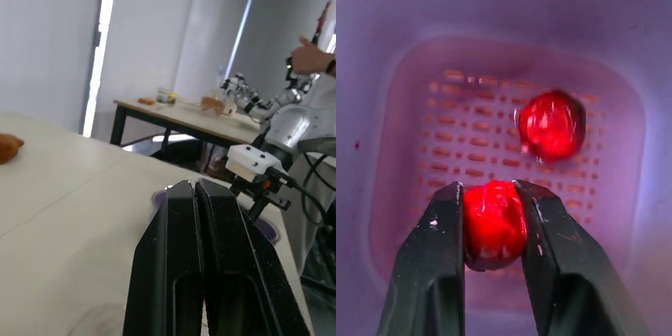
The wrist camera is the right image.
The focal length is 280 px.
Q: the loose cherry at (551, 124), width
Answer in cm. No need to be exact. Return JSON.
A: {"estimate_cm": 3}
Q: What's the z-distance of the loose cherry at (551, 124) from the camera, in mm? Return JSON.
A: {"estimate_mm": 137}
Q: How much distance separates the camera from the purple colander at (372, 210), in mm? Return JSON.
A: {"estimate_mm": 136}
